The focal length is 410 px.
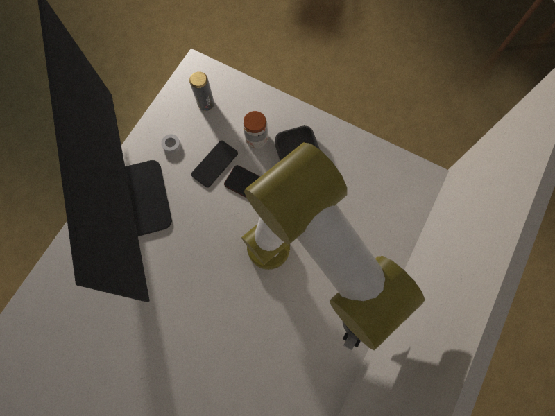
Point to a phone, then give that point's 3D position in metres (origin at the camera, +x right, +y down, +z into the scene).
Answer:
(214, 163), at (-0.187, -0.132, 1.224)

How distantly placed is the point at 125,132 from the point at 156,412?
158.0 centimetres

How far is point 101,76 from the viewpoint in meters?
2.314

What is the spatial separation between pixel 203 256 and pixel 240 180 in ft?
0.807

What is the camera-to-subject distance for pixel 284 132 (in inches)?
48.27

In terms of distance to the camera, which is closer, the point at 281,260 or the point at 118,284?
the point at 118,284

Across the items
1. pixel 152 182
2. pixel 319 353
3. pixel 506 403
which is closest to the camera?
pixel 319 353

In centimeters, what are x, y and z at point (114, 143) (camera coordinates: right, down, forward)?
(-43.5, -17.4, 109.7)

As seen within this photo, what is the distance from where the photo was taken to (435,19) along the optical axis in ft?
7.983

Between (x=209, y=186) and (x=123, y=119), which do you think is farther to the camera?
(x=123, y=119)

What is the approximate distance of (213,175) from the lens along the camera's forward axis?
121.3 cm

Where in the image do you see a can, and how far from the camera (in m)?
(202, 91), 1.179 m

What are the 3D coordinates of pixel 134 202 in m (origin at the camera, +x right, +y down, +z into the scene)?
(-0.411, -0.017, 1.175)

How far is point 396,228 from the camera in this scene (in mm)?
1175

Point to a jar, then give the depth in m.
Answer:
(255,129), 1.143 m

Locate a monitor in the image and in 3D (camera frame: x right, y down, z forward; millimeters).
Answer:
(98, 172), at (-394, -77, 904)

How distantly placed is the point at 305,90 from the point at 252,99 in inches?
42.02

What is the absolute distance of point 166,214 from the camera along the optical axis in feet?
3.859

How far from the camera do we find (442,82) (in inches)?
90.82

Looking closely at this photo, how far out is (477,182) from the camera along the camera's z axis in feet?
2.884

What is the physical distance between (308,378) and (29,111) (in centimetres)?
210.4
